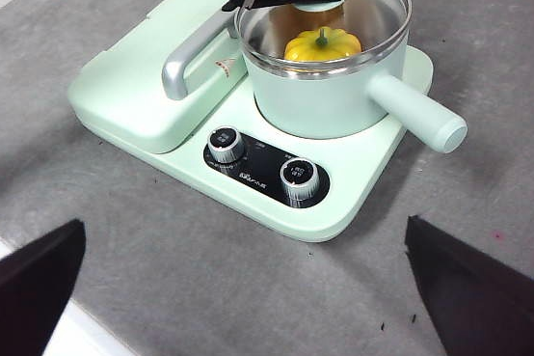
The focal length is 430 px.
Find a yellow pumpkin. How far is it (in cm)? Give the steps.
Pixel: (321, 44)
Edge pixels: (286, 46), (358, 40)
Span in the image = √((358 - 286)² + (46 - 40)²) = 72 px
Physical span ≈ 7.1 cm
Depth = focal length · physical span / span in the image = 430 · 7.1 / 72 = 42.4 cm
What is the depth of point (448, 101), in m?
0.49
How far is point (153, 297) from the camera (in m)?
0.41
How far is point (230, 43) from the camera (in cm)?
48.3
